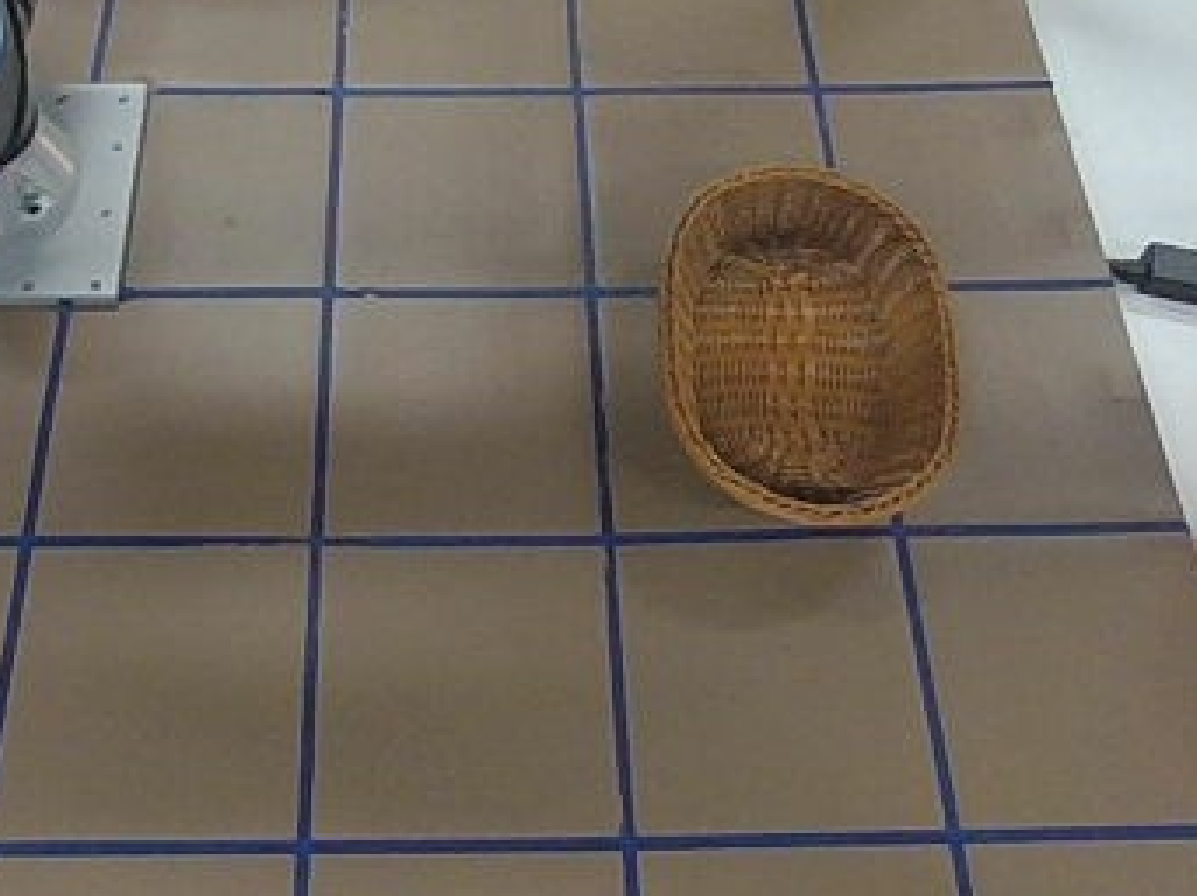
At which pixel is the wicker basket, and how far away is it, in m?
(810, 334), 1.136 m
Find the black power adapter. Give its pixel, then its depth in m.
(1163, 271), 1.259 m
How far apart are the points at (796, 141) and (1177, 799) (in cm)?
65.2
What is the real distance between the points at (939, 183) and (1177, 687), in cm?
49.3
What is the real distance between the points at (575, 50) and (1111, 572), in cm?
69.6
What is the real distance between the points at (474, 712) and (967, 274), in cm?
60.6
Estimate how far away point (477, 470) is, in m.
1.097
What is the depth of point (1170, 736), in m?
0.979
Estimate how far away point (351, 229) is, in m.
1.219
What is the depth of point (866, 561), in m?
1.053
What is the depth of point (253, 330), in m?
1.162
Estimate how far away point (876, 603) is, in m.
1.034
